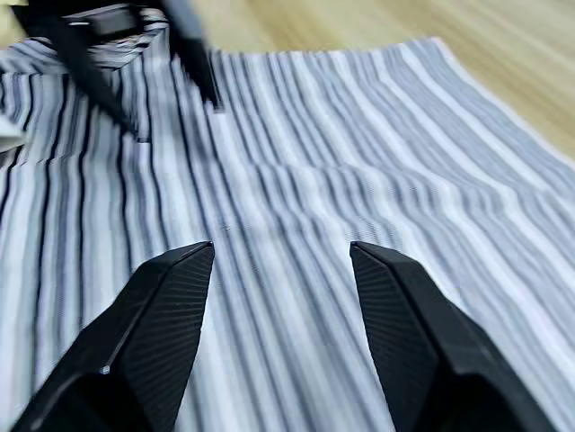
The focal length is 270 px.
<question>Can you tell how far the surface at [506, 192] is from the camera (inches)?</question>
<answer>7.7 inches.</answer>
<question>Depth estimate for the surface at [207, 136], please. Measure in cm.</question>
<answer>20.1 centimetres.</answer>
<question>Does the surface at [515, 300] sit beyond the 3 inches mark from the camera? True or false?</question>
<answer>True.</answer>
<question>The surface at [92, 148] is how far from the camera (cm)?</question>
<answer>18.6 centimetres.</answer>
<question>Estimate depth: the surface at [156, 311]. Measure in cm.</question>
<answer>6.2 centimetres.</answer>
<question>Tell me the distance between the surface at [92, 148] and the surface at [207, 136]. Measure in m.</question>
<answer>0.077 metres.</answer>
